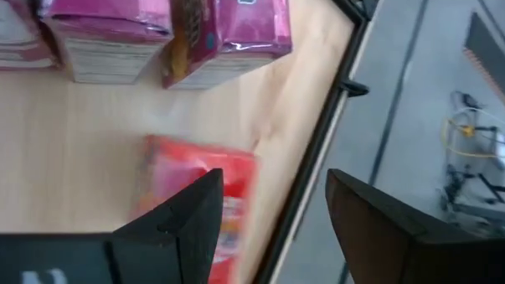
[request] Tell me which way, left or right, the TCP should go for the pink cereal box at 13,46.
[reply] left
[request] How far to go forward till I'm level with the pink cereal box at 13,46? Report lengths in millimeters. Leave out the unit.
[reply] 35
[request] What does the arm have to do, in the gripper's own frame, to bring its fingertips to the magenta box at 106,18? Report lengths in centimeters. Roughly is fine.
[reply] left 6, up 6, forward 1
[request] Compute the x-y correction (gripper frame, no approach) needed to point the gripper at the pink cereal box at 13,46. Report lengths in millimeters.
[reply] left 120, up 51
